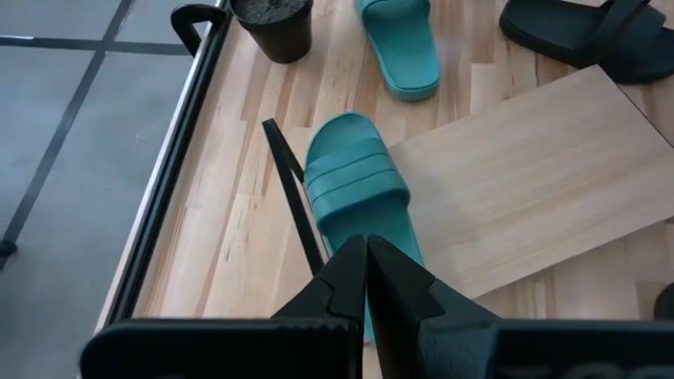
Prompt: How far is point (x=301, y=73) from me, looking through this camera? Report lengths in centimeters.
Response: About 54.1 cm.

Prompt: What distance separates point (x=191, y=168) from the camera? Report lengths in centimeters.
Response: About 50.1 cm.

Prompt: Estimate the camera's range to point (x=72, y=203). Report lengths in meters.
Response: About 1.543 m.

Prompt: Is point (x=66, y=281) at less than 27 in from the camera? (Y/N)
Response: N.

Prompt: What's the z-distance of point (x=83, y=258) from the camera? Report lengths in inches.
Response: About 56.5 in.

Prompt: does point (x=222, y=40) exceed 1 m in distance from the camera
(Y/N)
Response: N.

